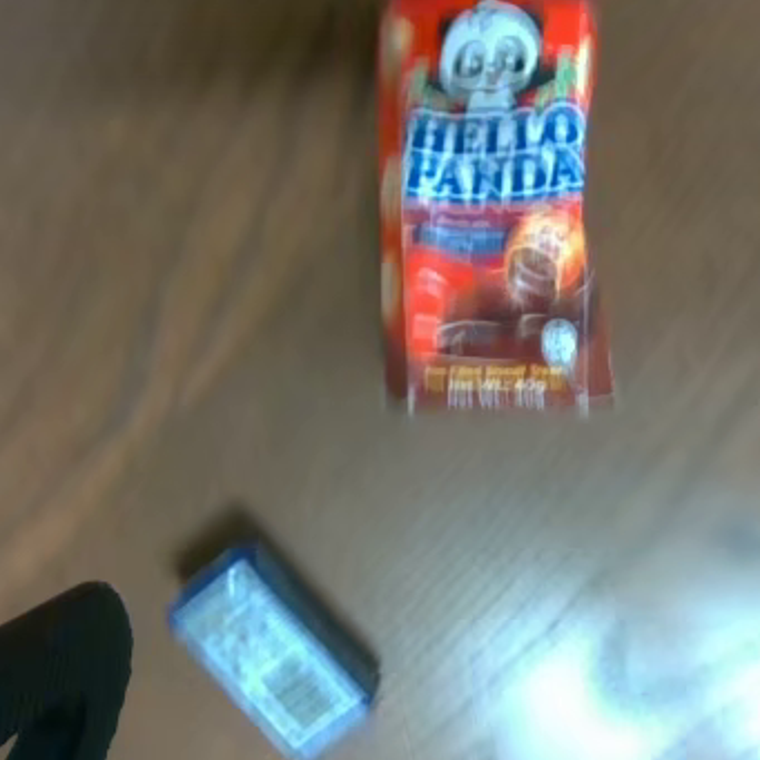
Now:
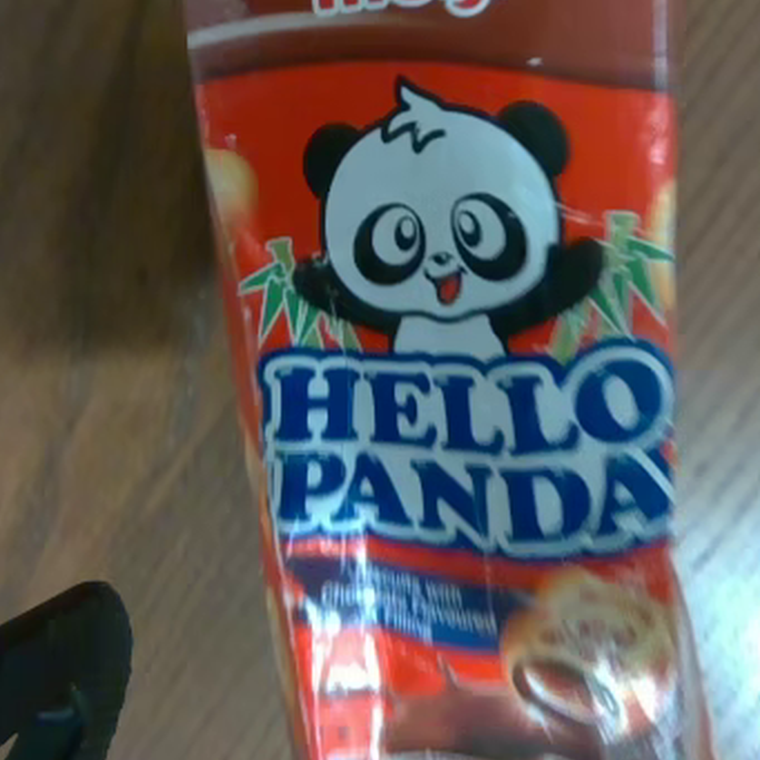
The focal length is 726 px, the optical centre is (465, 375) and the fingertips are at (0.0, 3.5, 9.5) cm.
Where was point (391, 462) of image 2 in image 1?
[461, 162]
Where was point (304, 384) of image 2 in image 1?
[426, 121]
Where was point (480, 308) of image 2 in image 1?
[507, 85]
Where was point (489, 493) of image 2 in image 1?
[504, 171]
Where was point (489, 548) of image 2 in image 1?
[503, 196]
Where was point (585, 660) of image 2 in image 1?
[544, 249]
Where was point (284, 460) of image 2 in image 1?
[413, 157]
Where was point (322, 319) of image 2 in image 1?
[436, 93]
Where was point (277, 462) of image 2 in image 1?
[410, 159]
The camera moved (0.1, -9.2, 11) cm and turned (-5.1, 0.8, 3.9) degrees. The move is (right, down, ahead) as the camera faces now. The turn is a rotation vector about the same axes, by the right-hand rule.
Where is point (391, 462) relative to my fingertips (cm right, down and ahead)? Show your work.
Match in image 1: (461, 162)
Lens distortion: small
Corrected for the turn = (461, 162) rotated by (5.1, -0.8, -3.9) degrees = (433, 91)
Shift in y = 91 - 462 = -371 px
Pixels from centre = 91 - 375 = -284 px
Depth = (focal length * move down - pixels from centre * move ahead) / shift = (726 * (-9.2) - (-284) * 11) / (-371) = (-6679.2 - (-3124)) / (-371) = -3555.2 / (-371) = 9.6 cm
Right of the camera = (x - centre x) * depth / focal length = (391 - 465) * 9.6 / 726 = -1.0 cm
Down from the camera = (y - centre y) * depth / focal length = (462 - 375) * 9.6 / 726 = 1.2 cm
From the fingertips = (right, down, depth) - fingertips = (-1.0, 1.2, 9.6) - (0.0, 3.5, 9.5) = (-1.0, -2.3, 0.1) cm
Would closing now pinch that exact spot? no
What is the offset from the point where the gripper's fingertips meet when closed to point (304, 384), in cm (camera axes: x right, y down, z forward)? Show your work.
Match in image 1: (426, 121)
Lens distortion: small
Corrected for the turn = (426, 121) rotated by (5.1, -0.8, -3.9) degrees = (394, 49)
Shift in y = 49 - 384 = -335 px
Pixels from centre = 49 - 375 = -326 px
Depth = (focal length * move down - pixels from centre * move ahead) / shift = (726 * (-9.2) - (-326) * 11) / (-335) = (-6679.2 - (-3586)) / (-335) = -3093.2 / (-335) = 9.2 cm
Right of the camera = (x - centre x) * depth / focal length = (304 - 465) * 9.2 / 726 = -2.0 cm
Down from the camera = (y - centre y) * depth / focal length = (384 - 375) * 9.2 / 726 = 0.1 cm
From the fingertips = (right, down, depth) - fingertips = (-2.0, 0.1, 9.2) - (0.0, 3.5, 9.5) = (-2.0, -3.4, -0.3) cm
Would closing now pinch that exact spot? no
